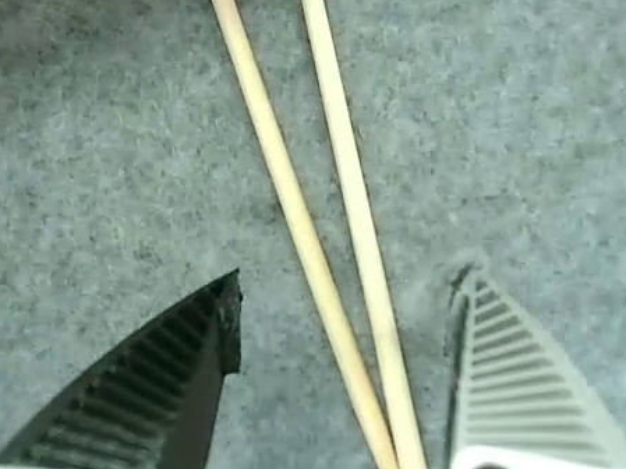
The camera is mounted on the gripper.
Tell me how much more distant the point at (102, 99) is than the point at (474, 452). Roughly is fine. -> 8cm
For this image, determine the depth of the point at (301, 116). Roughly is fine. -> 15cm
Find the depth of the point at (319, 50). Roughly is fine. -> 15cm
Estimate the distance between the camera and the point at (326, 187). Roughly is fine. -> 15cm
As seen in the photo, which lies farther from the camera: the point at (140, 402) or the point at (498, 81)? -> the point at (498, 81)
